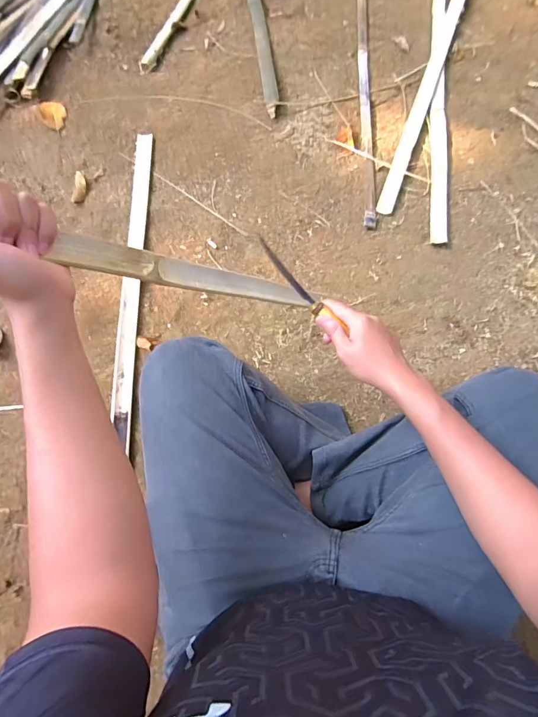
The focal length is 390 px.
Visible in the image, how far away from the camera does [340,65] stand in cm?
110.1

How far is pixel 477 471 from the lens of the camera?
0.417 metres

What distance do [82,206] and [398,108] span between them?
33.85 inches

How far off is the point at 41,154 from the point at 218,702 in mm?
1280

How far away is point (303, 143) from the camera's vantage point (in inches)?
39.99

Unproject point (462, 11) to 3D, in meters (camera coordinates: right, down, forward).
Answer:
(0.555, -0.992, 1.111)

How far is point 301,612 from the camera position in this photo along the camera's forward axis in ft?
1.171

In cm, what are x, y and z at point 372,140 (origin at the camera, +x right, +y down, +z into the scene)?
(26.4, -54.7, 98.5)

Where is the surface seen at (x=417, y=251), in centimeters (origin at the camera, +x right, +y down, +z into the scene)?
(33.9, -24.1, 87.9)

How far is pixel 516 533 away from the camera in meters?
0.388

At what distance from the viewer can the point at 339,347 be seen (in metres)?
0.507

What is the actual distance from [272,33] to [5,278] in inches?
48.95

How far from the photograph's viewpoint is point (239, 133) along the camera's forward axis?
103.4 centimetres

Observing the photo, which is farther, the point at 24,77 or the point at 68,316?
the point at 24,77

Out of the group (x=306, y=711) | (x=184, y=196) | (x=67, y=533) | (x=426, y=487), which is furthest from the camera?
(x=184, y=196)

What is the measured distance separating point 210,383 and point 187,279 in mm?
151

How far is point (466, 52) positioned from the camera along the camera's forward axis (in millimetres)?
1106

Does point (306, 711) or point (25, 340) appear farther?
point (25, 340)

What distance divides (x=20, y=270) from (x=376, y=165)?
883mm

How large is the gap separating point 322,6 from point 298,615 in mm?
1542

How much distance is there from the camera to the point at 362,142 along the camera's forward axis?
985mm

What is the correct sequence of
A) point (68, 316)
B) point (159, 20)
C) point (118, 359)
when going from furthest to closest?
point (159, 20), point (118, 359), point (68, 316)

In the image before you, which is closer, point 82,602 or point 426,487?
point 82,602
